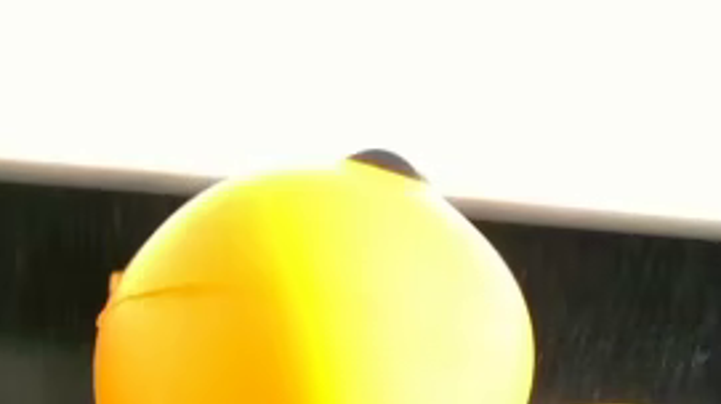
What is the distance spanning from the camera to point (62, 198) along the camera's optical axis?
14.05 inches

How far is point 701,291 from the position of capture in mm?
334

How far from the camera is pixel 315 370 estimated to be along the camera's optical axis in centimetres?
7.9

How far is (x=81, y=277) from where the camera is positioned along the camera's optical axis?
1.098 feet

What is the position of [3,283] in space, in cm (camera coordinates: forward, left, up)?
(33.3, 14.4, -3.2)

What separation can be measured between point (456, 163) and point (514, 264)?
0.349ft

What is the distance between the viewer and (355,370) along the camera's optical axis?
80 mm

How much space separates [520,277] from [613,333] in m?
0.04

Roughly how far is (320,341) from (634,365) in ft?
0.85

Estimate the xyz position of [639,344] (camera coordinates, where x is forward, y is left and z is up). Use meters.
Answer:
(0.321, -0.100, -0.052)

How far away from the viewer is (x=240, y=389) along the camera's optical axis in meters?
0.08

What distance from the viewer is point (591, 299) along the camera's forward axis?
331 millimetres

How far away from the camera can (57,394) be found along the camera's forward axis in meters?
0.31

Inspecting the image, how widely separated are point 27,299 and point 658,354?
239mm

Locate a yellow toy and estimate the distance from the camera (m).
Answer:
(312,384), 0.078 m
